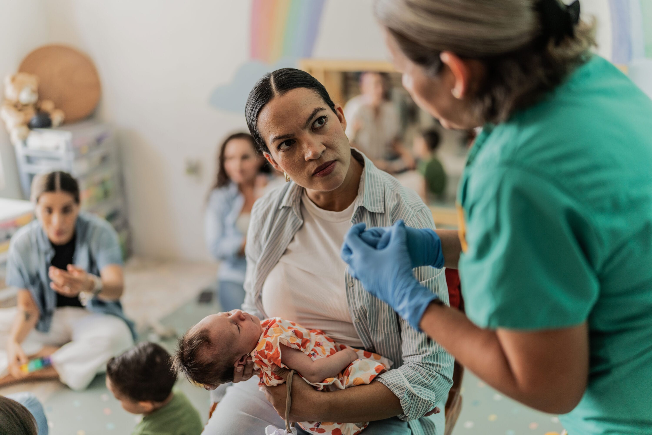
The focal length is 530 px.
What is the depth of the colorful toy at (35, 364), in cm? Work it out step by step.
Edge pixels: (20, 369), (50, 359)
Physical size ≈ 14.7 cm
Apparent size = sqrt((50 - 20)^2 + (369 - 359)^2) = 32 px
Depth = focal length * physical size / apparent size = 530 * 14.7 / 32 = 243.5 cm
